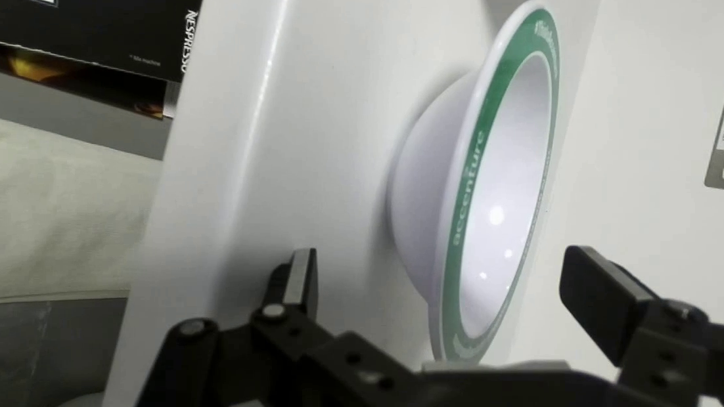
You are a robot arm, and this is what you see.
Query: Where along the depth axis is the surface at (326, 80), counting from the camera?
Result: 14.7 cm
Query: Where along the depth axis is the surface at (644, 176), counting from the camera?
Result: 58.6 cm
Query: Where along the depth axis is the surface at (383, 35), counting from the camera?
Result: 17.1 cm
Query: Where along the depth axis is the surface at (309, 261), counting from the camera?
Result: 14.6 cm
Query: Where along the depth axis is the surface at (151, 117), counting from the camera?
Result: 30.3 cm
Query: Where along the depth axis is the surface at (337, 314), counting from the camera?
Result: 18.3 cm
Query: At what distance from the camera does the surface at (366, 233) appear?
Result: 19.2 cm
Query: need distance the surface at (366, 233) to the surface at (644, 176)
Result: 53.4 cm
